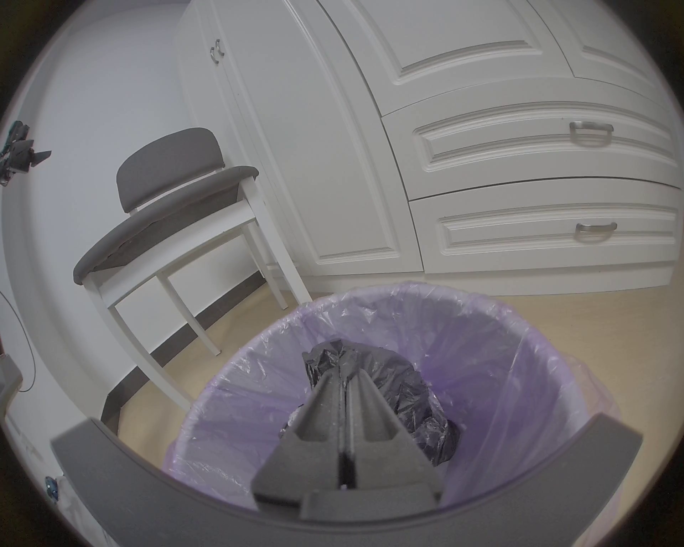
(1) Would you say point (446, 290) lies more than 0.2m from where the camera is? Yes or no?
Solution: No
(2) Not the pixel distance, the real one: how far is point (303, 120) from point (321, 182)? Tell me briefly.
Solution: About 0.172m.
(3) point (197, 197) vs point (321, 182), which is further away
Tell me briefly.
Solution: It's point (321, 182).
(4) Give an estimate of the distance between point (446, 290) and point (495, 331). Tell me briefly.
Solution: About 0.045m.
